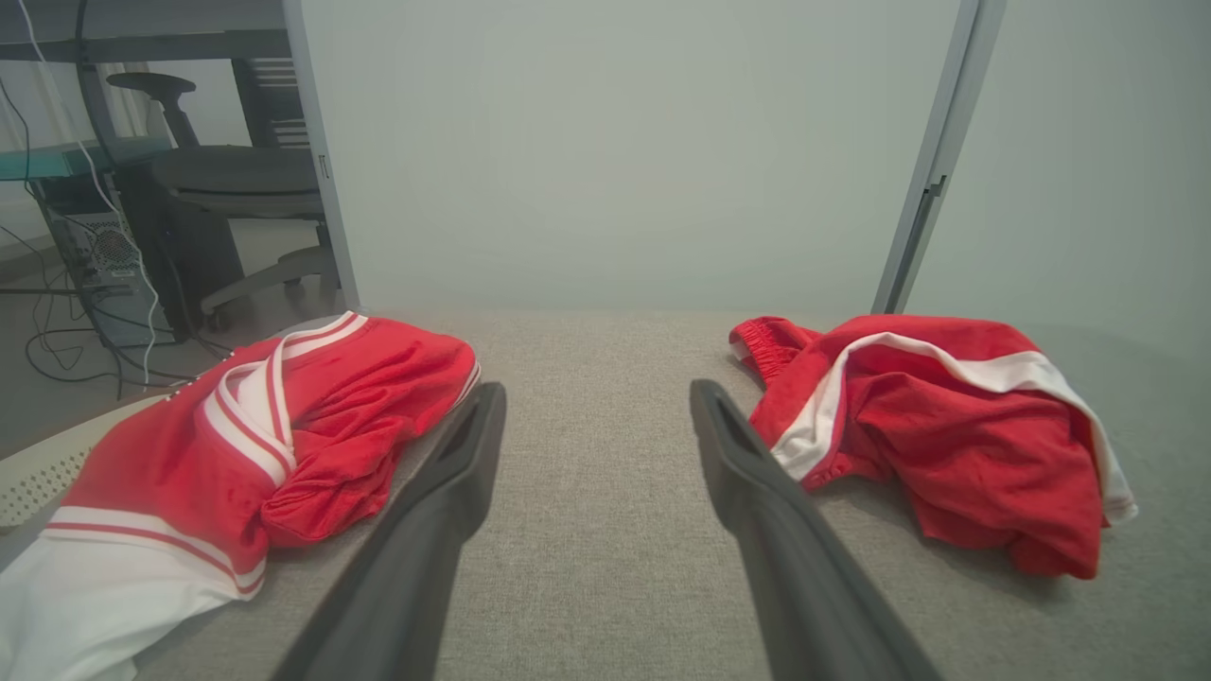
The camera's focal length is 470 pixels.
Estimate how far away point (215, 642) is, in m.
0.199
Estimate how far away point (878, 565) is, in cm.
23.6
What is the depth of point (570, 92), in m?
0.692
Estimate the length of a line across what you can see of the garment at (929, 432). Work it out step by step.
True span ≈ 10.4 cm
Edge pixels: (907, 495), (971, 321)
Apparent span = √((971 - 907)² + (495 - 321)²) = 185 px
